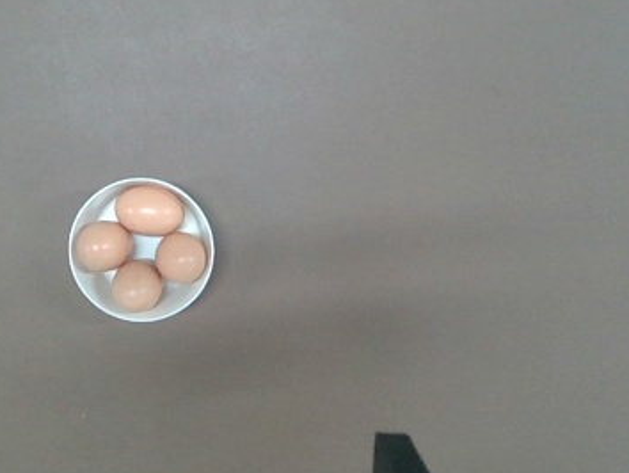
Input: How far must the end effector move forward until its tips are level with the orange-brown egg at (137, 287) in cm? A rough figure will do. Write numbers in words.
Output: thirty-nine centimetres
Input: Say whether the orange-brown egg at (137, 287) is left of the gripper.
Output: yes
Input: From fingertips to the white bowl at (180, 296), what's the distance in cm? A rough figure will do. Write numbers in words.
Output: forty-one centimetres
